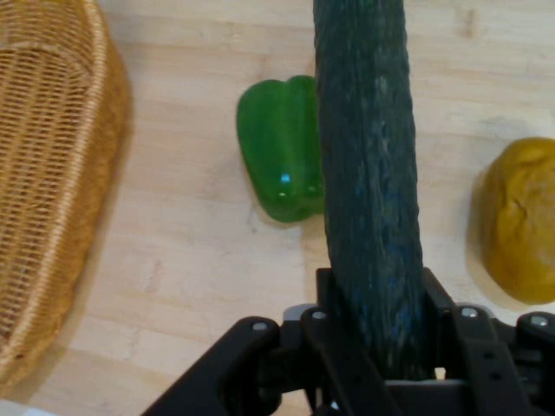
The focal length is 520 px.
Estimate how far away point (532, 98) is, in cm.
33.9
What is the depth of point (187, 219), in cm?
36.8
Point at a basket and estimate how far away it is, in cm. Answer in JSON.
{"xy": [52, 173], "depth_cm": 40.0}
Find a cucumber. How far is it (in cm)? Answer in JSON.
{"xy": [368, 173], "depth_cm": 14.9}
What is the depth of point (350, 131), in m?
0.152
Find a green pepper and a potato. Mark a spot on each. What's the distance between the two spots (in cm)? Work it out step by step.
Green pepper: pixel (277, 161), depth ≈ 30.2 cm
Potato: pixel (521, 222), depth ≈ 27.6 cm
Difference across the image ≈ 13.2 cm
Depth difference = 30.2 − 27.6 = 2.6 cm
Straight-line distance = √(difference across the image² + depth difference²) = √(13.2² + 2.6²) = 13.5 cm
